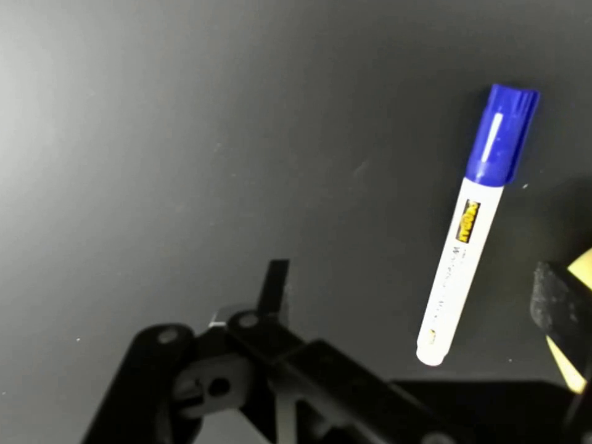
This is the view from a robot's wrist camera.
1. Need depth of the blue-capped marker at <460, 246> from the camera. I need it in centimeters. Leave out the unit.
18.6
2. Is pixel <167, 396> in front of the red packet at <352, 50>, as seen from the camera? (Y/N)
not in view
